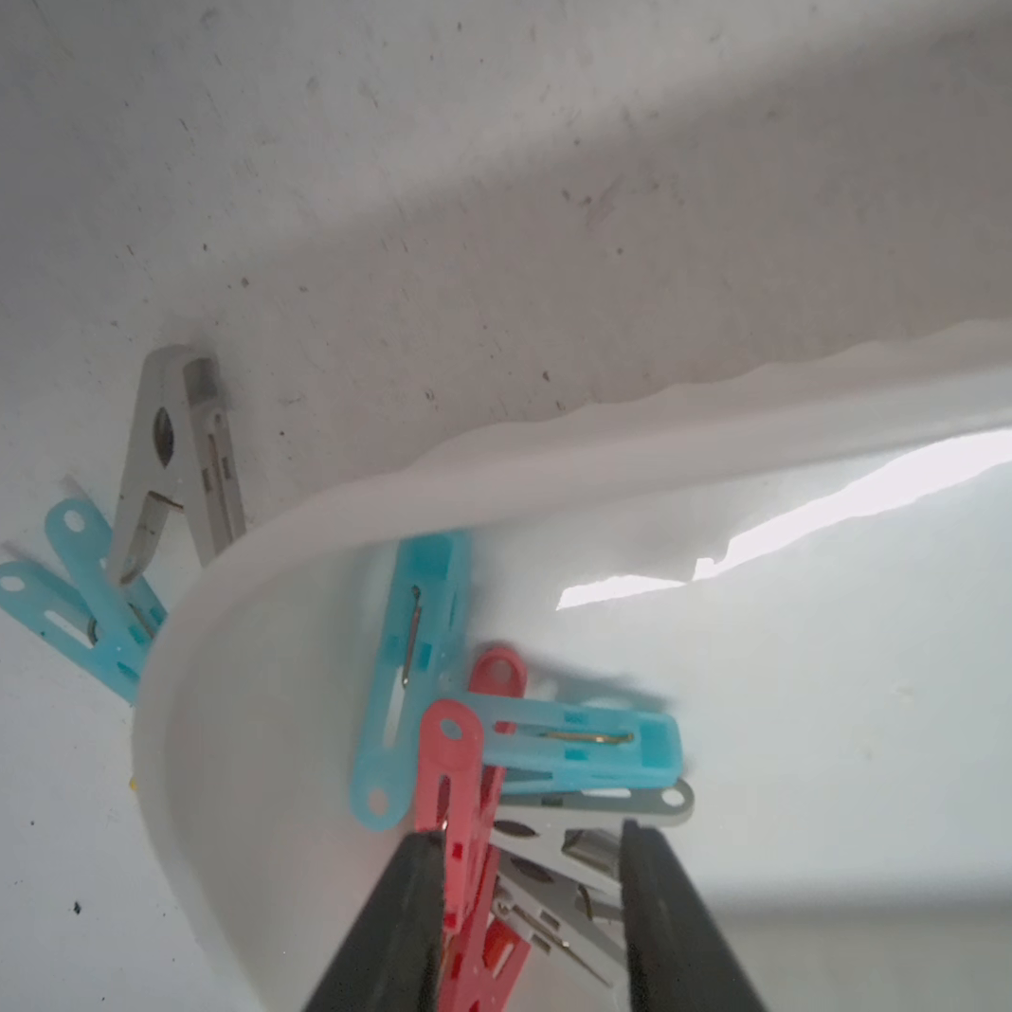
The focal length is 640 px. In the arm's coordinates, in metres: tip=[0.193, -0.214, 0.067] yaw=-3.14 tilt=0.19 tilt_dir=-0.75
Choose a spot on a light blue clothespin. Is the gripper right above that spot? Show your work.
Light blue clothespin: pixel (428, 595)
Where the gripper would land: (515, 621)
Error right in the image ≈ -0.017 m
Error up in the image ≈ 0.014 m
Image right, in the arm's axes = (cos(yaw), sin(yaw)) = (cos(-3.14), sin(-3.14)) = (-1.000, -0.002)
Image up, in the arm's axes = (-sin(yaw), cos(yaw)) = (0.002, -1.000)
Move = error right * image right + error up * image up = -0.017 * (-1.000, -0.002) + 0.014 * (0.002, -1.000) = (0.017, -0.014) m
New position = tip + move = (0.193, -0.214) + (0.017, -0.014) = (0.210, -0.228) m
Distance to move = sqrt(0.017^2 + (-0.014)^2) = 0.022 m
Lined up (within 0.02 m)? 0.022 >= 0.02, so no
